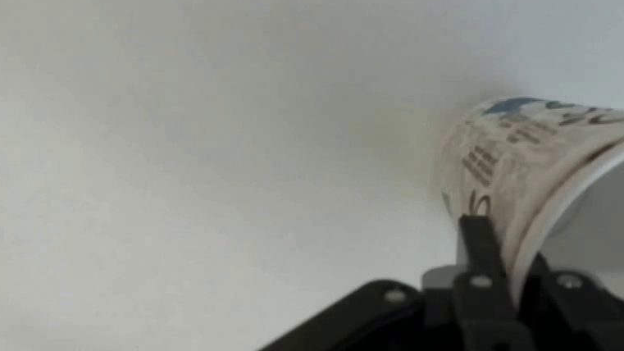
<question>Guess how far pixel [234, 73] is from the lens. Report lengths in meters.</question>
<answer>0.248 m.</answer>
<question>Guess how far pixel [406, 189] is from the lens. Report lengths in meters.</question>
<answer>0.257 m.</answer>
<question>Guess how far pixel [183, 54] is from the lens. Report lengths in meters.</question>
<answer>0.247 m.</answer>
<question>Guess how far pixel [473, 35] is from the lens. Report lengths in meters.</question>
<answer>0.241 m.</answer>
